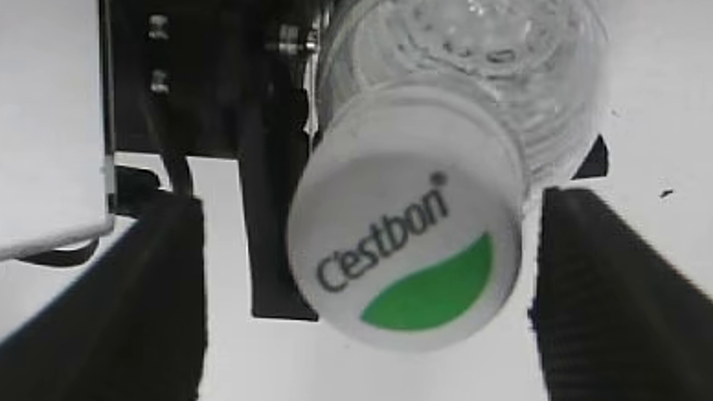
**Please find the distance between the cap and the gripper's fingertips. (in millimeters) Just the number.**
6

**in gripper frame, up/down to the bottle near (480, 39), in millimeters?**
up 5

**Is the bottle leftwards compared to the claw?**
No.

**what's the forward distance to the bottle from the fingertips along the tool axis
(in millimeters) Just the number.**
64

